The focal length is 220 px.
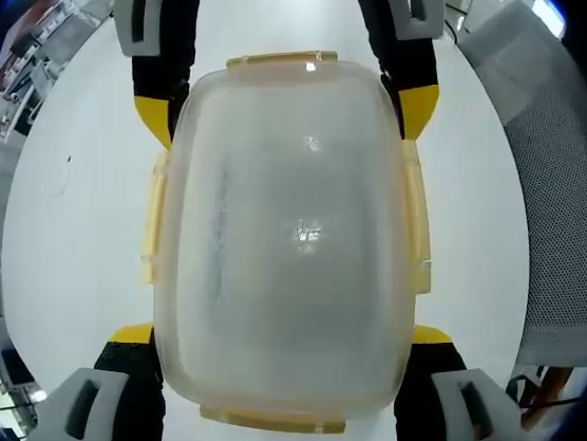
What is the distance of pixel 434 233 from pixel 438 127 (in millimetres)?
98

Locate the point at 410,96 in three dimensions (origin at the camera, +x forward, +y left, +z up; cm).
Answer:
(8.9, -5.9, 6.2)

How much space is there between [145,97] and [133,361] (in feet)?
0.412

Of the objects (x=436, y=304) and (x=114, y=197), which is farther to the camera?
(x=114, y=197)

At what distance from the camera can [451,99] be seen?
0.535 feet

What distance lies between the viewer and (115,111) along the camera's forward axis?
20.2 centimetres

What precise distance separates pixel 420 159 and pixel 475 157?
0.068m

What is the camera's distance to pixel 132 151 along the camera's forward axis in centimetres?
18.0

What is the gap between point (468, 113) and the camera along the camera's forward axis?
0.159 m

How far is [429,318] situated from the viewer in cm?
12.8

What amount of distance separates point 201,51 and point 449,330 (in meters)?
0.386

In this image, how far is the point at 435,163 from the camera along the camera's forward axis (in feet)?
0.494

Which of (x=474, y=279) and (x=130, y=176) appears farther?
(x=130, y=176)

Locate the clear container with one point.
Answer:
[291, 236]

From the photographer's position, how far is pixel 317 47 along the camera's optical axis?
187 mm

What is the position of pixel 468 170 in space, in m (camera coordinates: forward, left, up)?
(0.147, -0.151, 0.043)

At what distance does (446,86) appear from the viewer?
0.167 m

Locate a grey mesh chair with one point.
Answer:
[571,209]

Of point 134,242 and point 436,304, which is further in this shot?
point 134,242

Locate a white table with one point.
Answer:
[75, 231]
